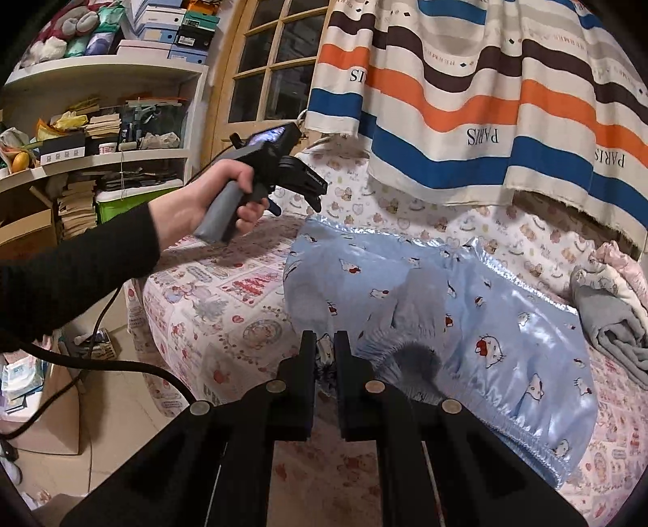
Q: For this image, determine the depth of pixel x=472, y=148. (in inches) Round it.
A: 15 in.
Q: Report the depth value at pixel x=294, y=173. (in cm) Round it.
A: 30 cm.
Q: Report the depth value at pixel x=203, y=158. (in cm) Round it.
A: 113 cm.
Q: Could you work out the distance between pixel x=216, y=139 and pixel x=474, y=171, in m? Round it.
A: 1.22 m.
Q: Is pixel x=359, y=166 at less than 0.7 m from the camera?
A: Yes.
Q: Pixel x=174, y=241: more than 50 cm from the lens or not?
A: No.
